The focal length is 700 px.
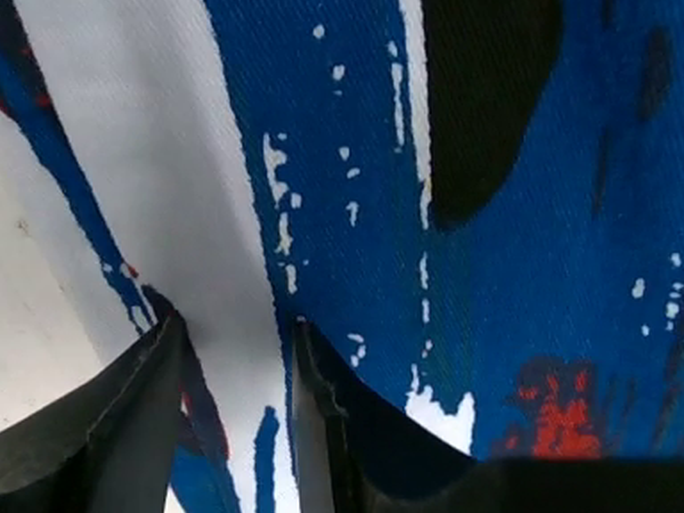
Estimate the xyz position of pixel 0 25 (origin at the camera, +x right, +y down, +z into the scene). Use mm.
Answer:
(-54, -37, 105)

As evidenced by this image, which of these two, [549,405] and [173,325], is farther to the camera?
[549,405]

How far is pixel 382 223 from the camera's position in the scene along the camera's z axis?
0.135 meters

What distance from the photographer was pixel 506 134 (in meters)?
0.123

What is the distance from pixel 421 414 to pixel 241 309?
53mm

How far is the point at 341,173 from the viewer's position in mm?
128

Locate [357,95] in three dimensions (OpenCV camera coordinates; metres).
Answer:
(0.002, -0.027, 0.118)

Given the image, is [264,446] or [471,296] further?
[264,446]

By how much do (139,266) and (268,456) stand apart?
6.6cm

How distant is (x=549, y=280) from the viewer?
146mm

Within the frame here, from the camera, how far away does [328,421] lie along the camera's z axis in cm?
9.0

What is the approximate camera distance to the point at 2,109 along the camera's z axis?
11.6 cm

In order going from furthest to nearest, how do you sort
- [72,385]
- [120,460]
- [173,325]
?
[72,385] → [173,325] → [120,460]

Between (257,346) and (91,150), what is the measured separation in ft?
0.186

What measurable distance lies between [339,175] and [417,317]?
0.040 m

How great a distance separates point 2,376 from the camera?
16.1 cm

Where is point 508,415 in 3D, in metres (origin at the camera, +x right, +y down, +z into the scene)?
(0.039, 0.038, 0.172)

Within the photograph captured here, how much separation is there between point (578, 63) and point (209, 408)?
0.107m

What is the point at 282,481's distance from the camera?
7.22 inches

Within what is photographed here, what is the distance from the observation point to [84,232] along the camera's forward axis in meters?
0.133

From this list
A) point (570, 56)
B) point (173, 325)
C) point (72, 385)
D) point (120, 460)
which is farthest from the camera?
point (72, 385)

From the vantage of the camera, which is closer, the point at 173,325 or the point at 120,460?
the point at 120,460

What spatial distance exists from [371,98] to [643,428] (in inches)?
4.22
